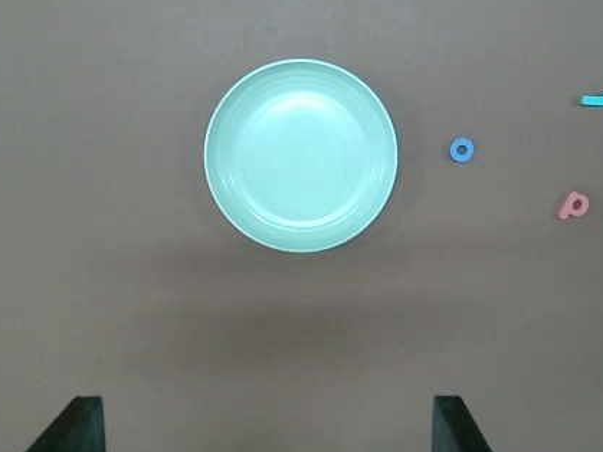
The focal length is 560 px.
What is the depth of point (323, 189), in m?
0.589
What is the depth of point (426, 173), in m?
0.595
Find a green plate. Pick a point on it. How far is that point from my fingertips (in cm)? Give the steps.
Where the fingertips would meet: pixel (270, 408), depth ≈ 16.4 cm
Green plate: pixel (298, 140), depth ≈ 58.2 cm
Ahead = object depth - fingertip depth = 58.2 - 16.4 = 41.8 cm
Right of the fingertips ≈ 0.3 cm
Down from the fingertips ≈ -12.2 cm
Straight-line distance = √(ahead² + right² + down²) = √(41.8² + 0.3² + (-12.2)²) = 43.5 cm
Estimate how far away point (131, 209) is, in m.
0.600
